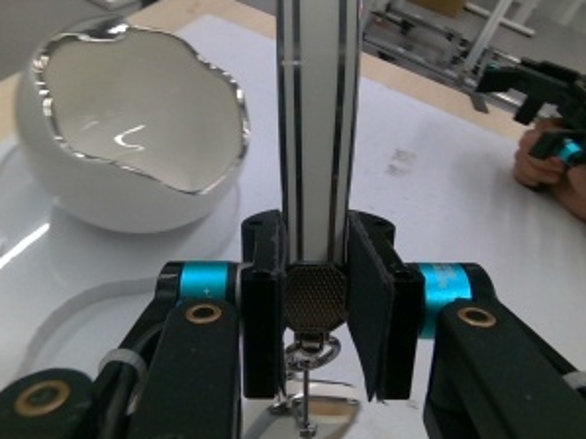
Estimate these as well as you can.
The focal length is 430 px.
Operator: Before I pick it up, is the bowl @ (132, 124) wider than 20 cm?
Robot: no
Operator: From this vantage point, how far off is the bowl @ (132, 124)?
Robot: 28.8 cm
